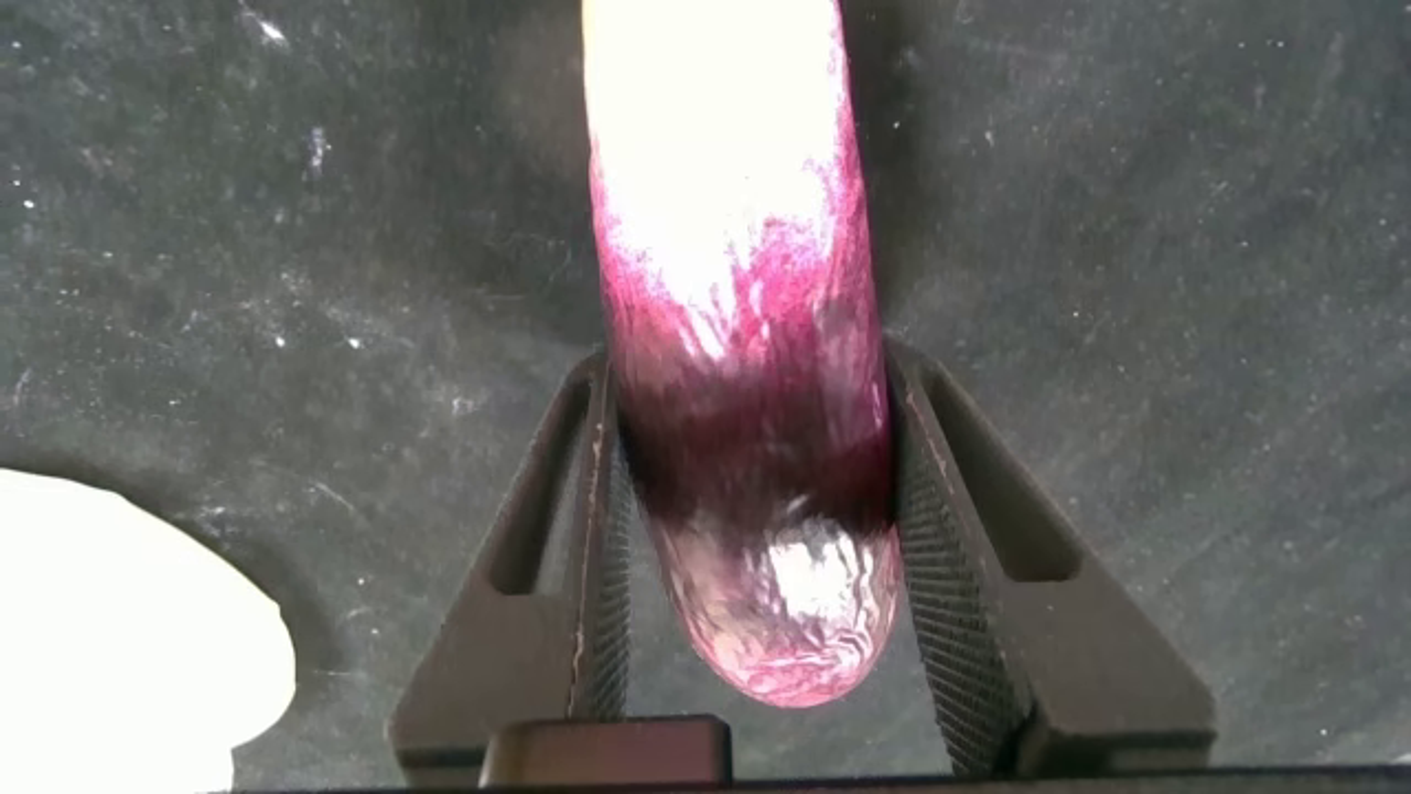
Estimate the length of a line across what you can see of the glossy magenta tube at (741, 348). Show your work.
Physical size ≈ 3.7 cm
Edges: (611, 363), (881, 332)
Size in pixels = √((881 - 611)² + (363 - 332)²) = 272 px
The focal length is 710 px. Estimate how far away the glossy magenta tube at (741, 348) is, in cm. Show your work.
Depth = focal length · physical size / size in pixels = 710 · 3.7 / 272 = 9.7 cm
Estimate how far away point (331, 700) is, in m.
0.173
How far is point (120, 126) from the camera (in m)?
0.101
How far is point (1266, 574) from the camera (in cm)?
15.9
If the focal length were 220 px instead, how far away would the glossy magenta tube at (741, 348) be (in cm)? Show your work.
Depth = focal length · physical size / size in pixels = 220 · 3.7 / 272 = 3.0 cm
